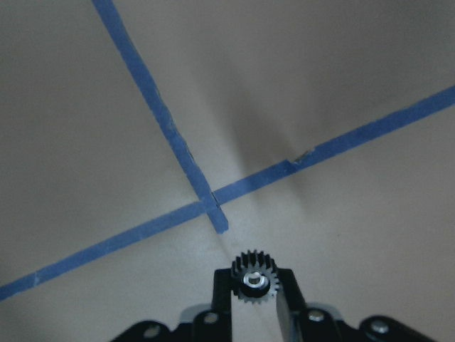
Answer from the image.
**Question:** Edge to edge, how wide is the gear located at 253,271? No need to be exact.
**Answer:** Approximately 18 millimeters.

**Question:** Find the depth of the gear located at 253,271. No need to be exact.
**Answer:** Approximately 142 millimeters.

